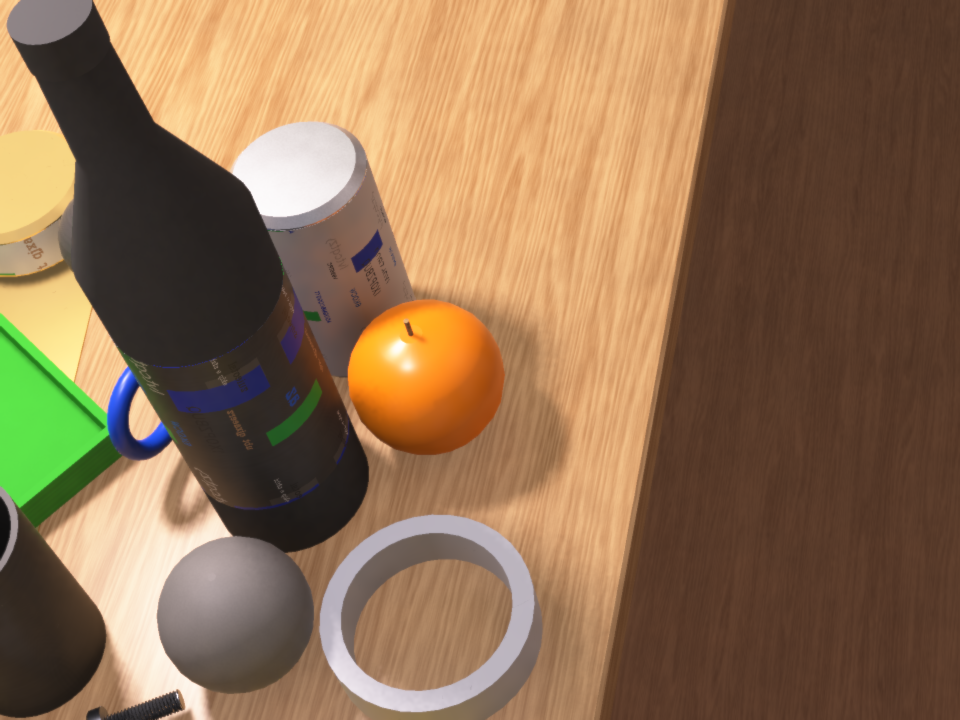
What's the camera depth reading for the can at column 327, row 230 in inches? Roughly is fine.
Relative to the camera, the can at column 327, row 230 sits at a depth of 28 in.
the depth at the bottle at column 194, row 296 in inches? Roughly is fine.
The camera is separated from the bottle at column 194, row 296 by 24 in.
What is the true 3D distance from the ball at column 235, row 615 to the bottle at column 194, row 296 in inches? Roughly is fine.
Between the ball at column 235, row 615 and the bottle at column 194, row 296, the distance is 6 in.
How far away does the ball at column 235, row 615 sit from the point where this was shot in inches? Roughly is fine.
Relative to the camera, the ball at column 235, row 615 sits at a depth of 26 in.
